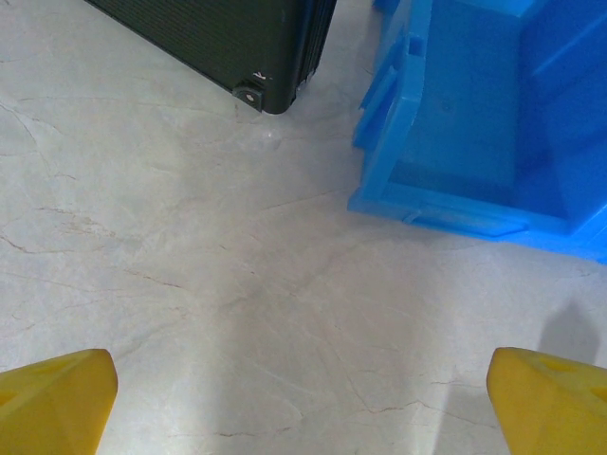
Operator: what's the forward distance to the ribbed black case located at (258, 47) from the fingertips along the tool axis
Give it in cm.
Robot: 16.2 centimeters
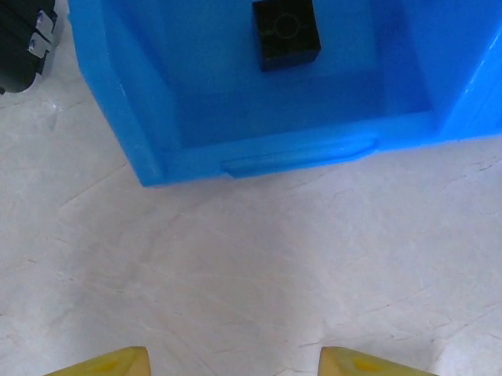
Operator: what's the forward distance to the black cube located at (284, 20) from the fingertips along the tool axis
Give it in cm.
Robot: 16.4 centimeters
